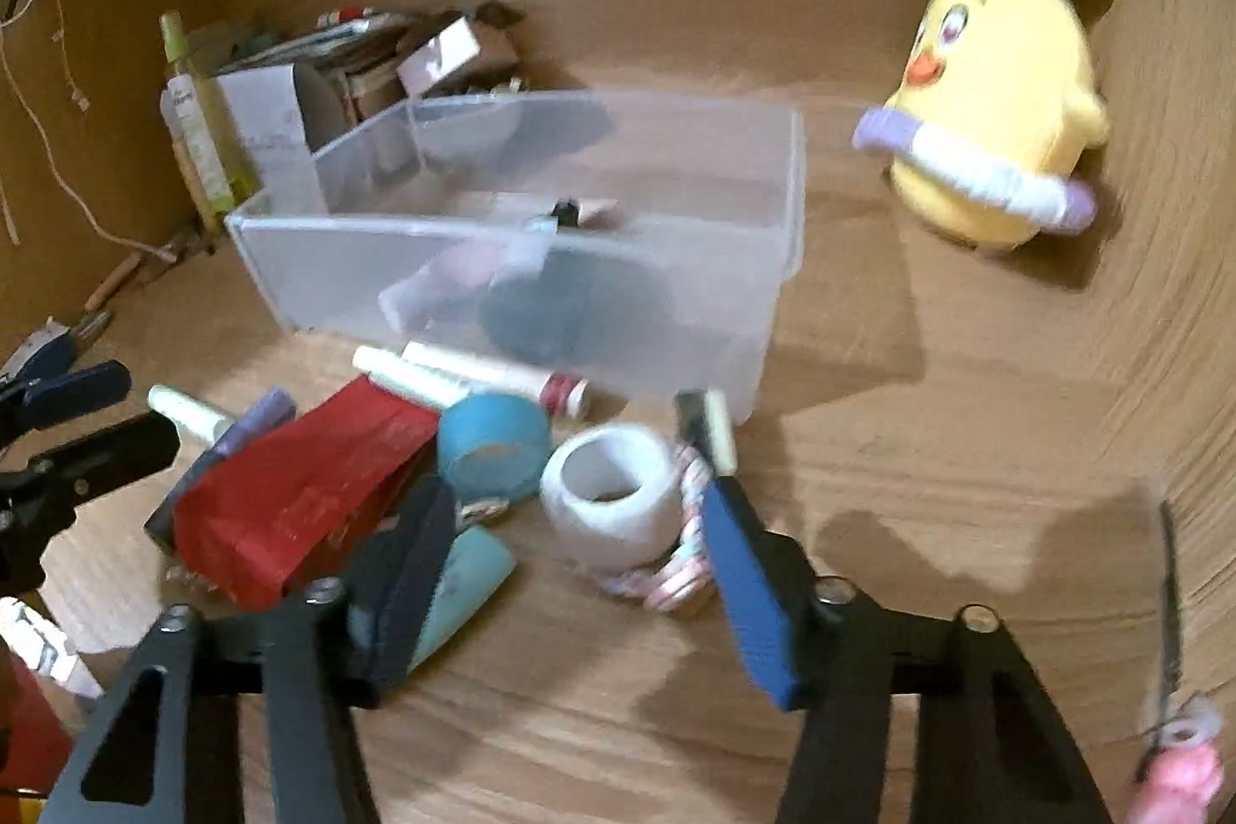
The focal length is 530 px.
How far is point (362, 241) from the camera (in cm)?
19.2
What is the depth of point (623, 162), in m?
0.29
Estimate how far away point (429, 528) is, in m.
0.10
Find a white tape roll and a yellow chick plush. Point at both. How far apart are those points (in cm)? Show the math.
White tape roll: pixel (610, 486), depth ≈ 15.2 cm
Yellow chick plush: pixel (983, 72), depth ≈ 17.6 cm
Gap across the image ≈ 27.0 cm
Depth gap = 17.6 − 15.2 = 2.4 cm
Total distance = √(gap across the image² + depth gap²) = √(27.0² + 2.4²) = 27.1 cm
